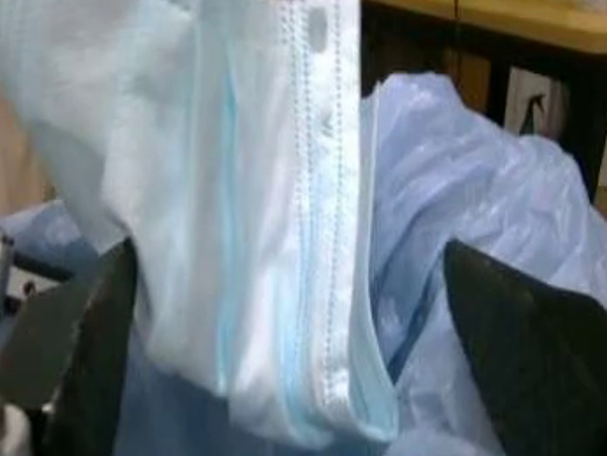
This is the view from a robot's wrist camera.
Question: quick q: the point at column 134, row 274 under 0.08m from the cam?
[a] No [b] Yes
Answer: [a]

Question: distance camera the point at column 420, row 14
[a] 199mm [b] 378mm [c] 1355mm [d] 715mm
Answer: [c]

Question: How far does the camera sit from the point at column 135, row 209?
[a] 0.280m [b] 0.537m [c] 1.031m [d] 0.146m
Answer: [d]

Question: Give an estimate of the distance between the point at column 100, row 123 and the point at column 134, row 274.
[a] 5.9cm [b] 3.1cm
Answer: [b]

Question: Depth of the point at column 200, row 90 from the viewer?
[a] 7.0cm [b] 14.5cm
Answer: [b]

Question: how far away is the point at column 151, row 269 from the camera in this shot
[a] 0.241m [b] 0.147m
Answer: [b]

